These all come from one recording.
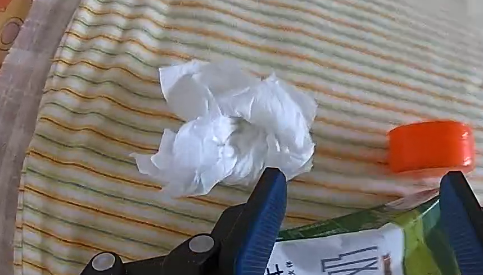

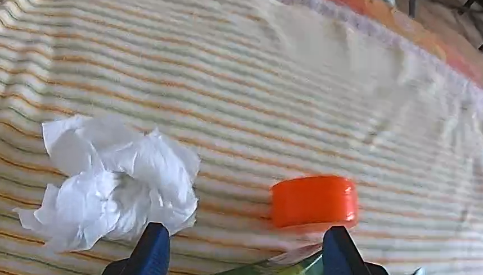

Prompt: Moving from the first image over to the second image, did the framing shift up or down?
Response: Up.

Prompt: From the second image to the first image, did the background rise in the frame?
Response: Yes.

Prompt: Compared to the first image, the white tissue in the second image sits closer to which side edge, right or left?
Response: Left.

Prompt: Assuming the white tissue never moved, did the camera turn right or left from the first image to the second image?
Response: Right.

